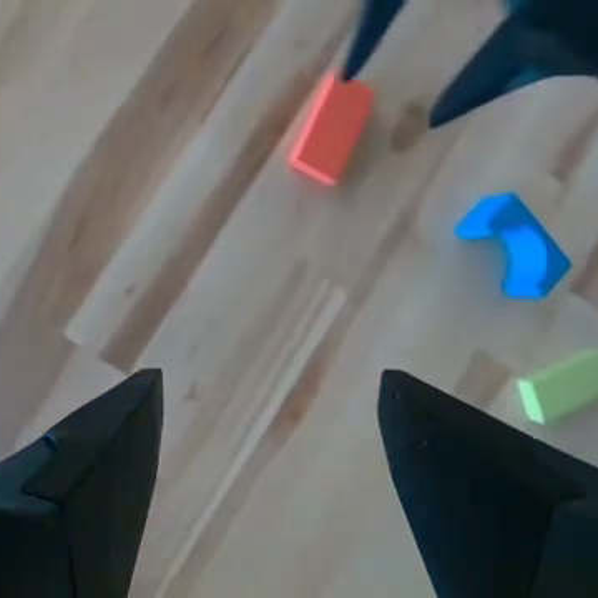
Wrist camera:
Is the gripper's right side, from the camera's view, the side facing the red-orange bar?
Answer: Yes.
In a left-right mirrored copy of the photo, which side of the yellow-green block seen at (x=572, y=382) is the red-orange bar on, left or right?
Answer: Right.
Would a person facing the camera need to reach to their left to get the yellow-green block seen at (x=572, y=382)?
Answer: Yes.
